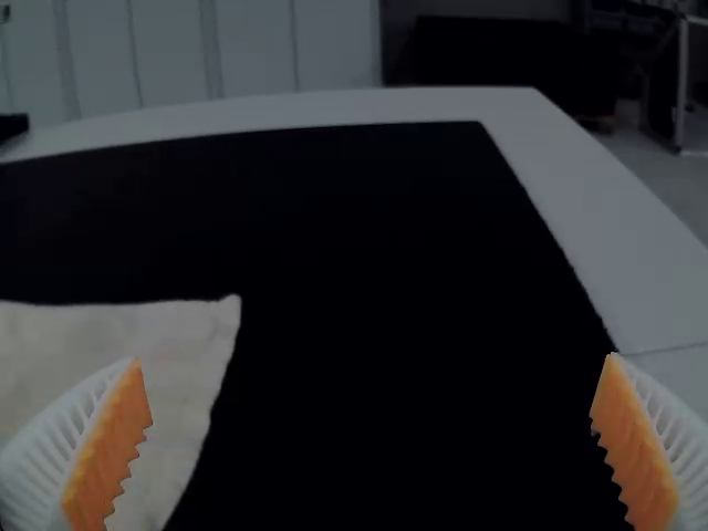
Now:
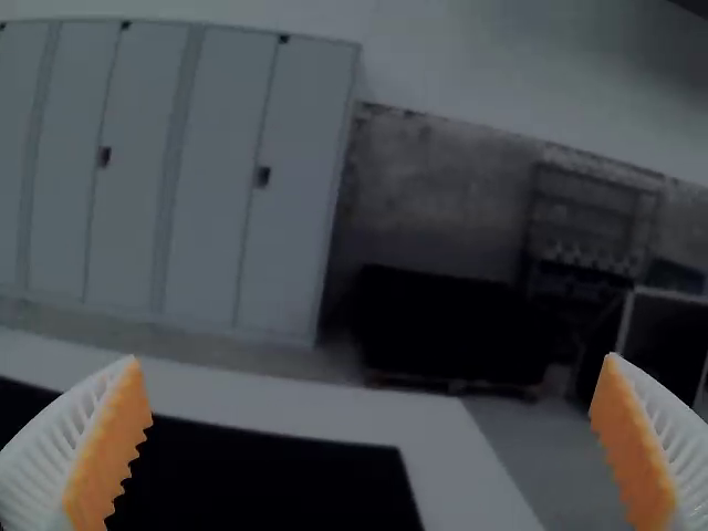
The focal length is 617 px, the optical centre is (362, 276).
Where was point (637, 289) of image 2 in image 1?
[690, 19]
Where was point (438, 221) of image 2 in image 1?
out of view
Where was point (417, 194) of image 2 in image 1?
out of view
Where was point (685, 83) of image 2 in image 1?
out of view
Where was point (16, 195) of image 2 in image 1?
[51, 37]
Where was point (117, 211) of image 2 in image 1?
[158, 17]
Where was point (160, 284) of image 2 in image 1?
[216, 72]
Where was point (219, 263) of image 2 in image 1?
[271, 38]
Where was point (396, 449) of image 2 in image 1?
[479, 123]
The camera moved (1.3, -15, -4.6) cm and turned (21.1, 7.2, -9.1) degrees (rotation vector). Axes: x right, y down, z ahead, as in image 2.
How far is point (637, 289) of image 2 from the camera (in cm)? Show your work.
Match in image 1: (690, 19)
Lens distortion: too large to triangulate
Estimated depth ≈ 316.8 cm
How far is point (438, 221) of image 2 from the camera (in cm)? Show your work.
Match in image 1: out of view, so can't triangulate
Estimated depth ≈ 413.8 cm
